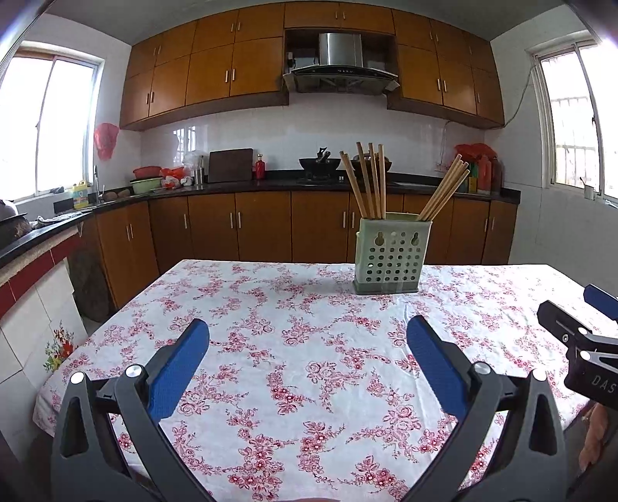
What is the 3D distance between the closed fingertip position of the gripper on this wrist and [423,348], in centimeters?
6.6

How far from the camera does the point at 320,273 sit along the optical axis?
516 mm

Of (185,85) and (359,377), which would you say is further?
(185,85)

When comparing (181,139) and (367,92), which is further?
(181,139)

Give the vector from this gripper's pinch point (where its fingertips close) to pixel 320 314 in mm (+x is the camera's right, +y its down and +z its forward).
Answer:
(19, 66, 241)

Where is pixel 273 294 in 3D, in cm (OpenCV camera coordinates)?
(-6.4, 8.0, 43.0)

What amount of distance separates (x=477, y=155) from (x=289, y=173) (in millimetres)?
1742

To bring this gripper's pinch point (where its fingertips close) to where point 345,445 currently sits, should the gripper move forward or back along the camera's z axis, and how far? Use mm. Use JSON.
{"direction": "forward", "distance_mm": 28}

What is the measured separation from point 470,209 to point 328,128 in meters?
1.36

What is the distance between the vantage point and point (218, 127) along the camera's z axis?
1899 millimetres

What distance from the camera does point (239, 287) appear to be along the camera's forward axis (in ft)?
1.48

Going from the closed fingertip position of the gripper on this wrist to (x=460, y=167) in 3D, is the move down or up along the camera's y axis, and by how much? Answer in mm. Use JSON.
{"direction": "up", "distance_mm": 169}

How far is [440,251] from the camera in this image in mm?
1608

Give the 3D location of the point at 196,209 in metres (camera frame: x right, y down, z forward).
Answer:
(-0.798, -0.297, 1.556)

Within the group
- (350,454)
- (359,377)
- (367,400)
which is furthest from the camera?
(359,377)

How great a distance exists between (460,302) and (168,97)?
7.590 ft

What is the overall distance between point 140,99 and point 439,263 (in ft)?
9.72

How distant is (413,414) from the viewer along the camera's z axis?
183 millimetres

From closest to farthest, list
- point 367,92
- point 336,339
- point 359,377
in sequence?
point 359,377
point 336,339
point 367,92

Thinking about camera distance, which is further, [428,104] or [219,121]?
[219,121]

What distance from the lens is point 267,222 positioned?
1.58m

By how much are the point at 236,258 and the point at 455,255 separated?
167.5 cm

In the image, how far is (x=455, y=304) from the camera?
14.90 inches

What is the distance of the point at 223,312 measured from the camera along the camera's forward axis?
36.3 centimetres

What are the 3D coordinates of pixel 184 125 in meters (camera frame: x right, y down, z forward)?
(-1.234, -1.246, 1.891)

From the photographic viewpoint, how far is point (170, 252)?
167.2 centimetres

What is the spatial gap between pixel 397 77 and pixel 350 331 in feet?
5.99
